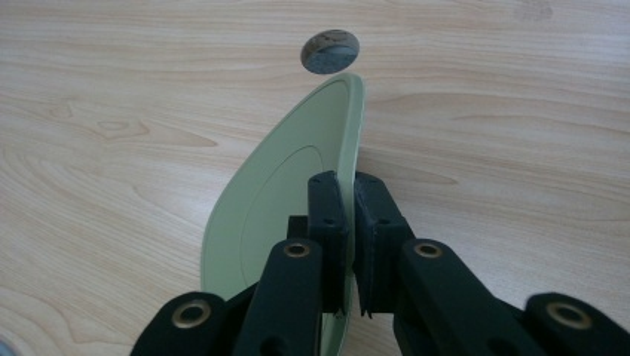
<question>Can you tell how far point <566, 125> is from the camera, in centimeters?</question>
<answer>19.9 centimeters</answer>
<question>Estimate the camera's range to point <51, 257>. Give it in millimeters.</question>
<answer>245 millimeters</answer>
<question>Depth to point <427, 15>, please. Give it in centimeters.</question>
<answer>26.1 centimeters</answer>
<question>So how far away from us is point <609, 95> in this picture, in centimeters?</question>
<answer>20.1 centimeters</answer>
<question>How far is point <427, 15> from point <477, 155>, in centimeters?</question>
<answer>13.1 centimeters</answer>
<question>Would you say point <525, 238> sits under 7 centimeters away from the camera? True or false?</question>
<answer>false</answer>
